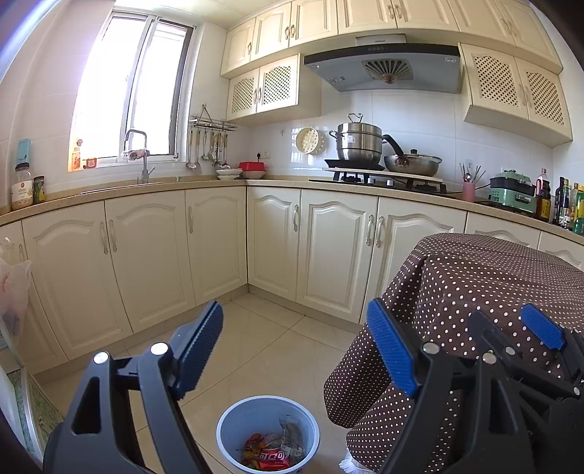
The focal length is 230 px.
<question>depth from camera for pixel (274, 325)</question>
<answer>About 122.7 centimetres</answer>
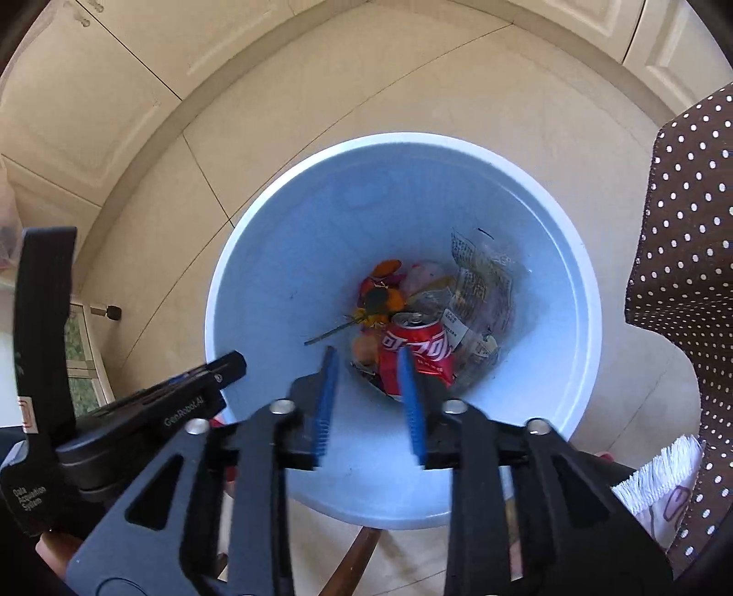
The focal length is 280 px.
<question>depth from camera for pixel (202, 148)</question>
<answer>About 59.9 centimetres</answer>
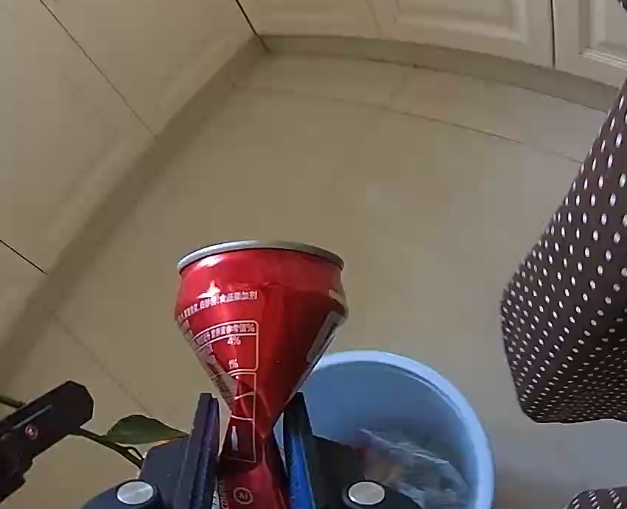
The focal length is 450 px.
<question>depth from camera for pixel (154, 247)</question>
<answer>About 97.3 centimetres</answer>
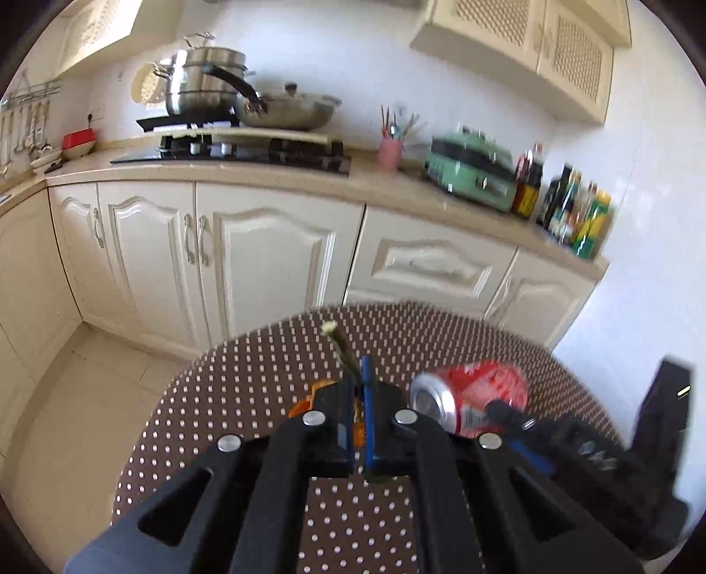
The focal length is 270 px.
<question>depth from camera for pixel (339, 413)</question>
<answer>About 8.4 centimetres</answer>
